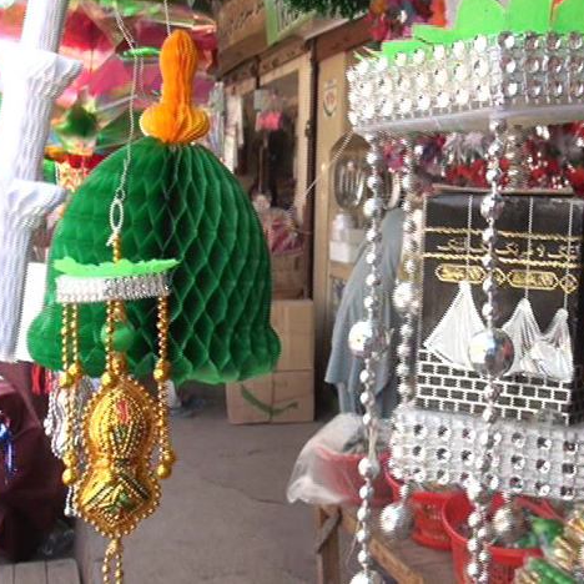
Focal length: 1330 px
### Give the depth of the gold beaded tassel at column 71, row 392 relative to the camera.
~86.9 cm

### Give the depth of the silver beaded string at column 406, row 348 relative to the camera.
~95.6 cm

### Give the depth of the green foam crown at column 547, row 16 relative to the camera.
~79.5 cm

### Give the depth of the spot at pixel column 39, row 109 relative to the camera.
~91.5 cm

### Give the depth of the spot at pixel column 10, row 189 relative to the camera.
~90.1 cm

### Give the depth of the spot at pixel column 562, row 489 relative to the camera.
~85.4 cm

